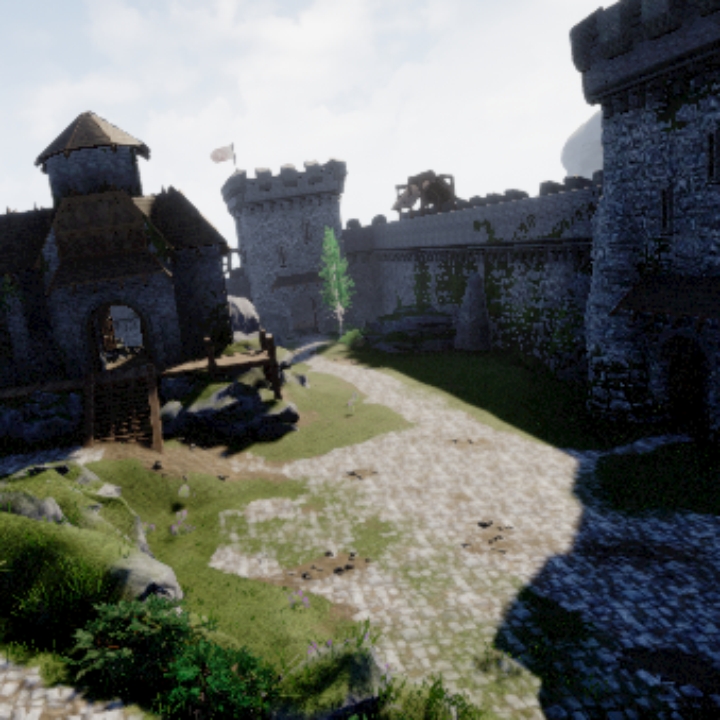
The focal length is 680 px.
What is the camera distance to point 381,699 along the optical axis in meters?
10.9

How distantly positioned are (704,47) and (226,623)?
24.5m

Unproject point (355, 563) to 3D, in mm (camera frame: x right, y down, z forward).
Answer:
(-247, 5985, 19936)

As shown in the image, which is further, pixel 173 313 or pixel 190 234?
pixel 190 234

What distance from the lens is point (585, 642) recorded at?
15.8 metres

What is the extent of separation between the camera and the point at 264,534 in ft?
73.4

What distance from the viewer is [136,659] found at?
11131mm

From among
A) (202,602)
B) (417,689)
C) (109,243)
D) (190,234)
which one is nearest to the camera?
(417,689)

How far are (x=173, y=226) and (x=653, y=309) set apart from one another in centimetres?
2337

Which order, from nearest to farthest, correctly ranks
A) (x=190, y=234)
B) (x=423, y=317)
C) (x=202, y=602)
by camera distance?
(x=202, y=602)
(x=190, y=234)
(x=423, y=317)

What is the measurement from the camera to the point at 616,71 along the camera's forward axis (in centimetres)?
3033

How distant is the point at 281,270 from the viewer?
2783 inches

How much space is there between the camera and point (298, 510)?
2415 centimetres

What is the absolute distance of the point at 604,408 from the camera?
3309cm

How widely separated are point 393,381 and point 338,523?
22153 mm

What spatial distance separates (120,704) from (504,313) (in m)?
43.0

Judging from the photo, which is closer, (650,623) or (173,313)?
(650,623)

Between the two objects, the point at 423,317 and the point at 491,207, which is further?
the point at 423,317

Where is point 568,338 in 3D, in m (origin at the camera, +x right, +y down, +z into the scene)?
(11.01, -1.06, 40.47)

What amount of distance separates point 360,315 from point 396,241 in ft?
30.6

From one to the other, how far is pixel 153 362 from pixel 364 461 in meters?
12.6

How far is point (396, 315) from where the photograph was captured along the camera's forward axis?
58342 millimetres

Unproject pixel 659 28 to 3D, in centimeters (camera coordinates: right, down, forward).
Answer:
(1031, -1179, 2736)
